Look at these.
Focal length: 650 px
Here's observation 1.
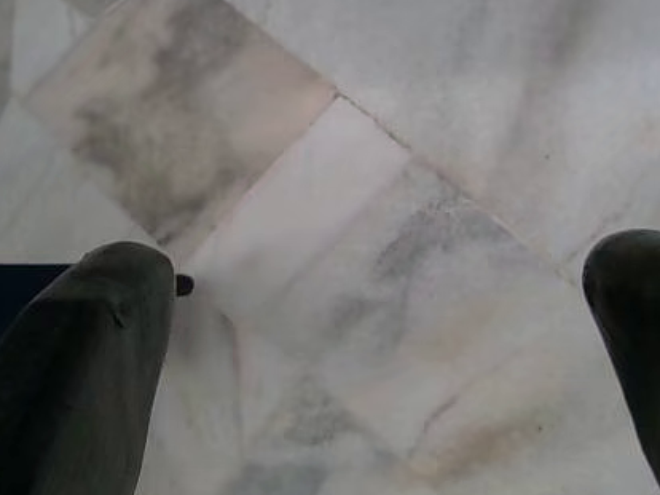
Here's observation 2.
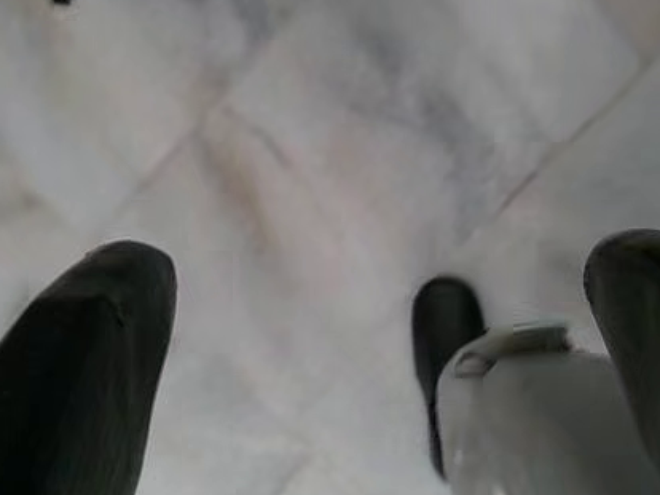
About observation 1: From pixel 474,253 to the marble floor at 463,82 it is 17.1 centimeters.
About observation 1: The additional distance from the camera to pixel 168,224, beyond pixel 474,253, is 16.8 centimeters.
